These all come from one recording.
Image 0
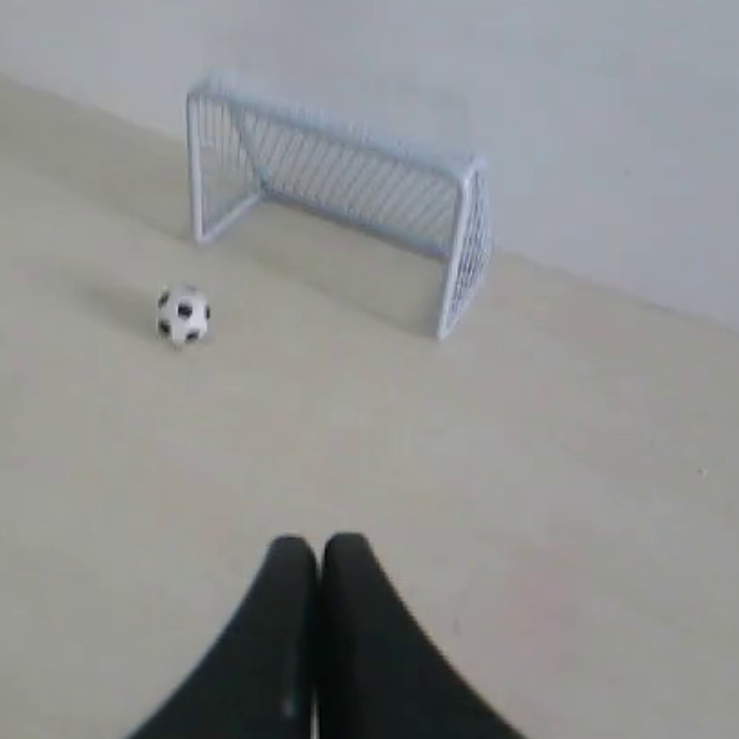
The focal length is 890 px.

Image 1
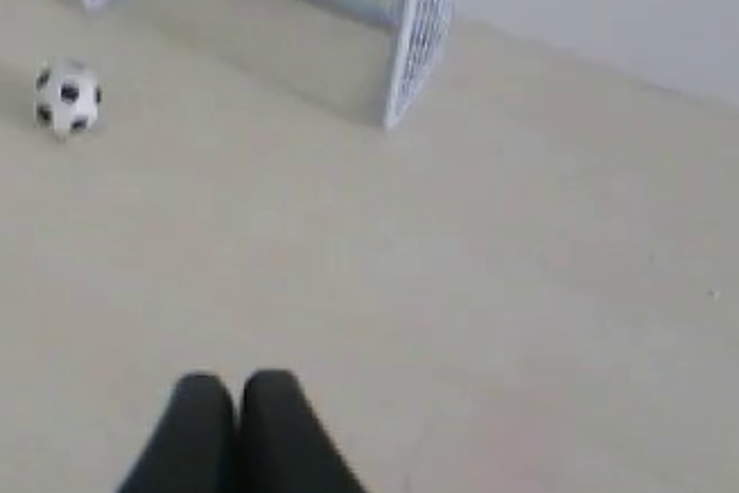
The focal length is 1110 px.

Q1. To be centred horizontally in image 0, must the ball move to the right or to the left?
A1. right

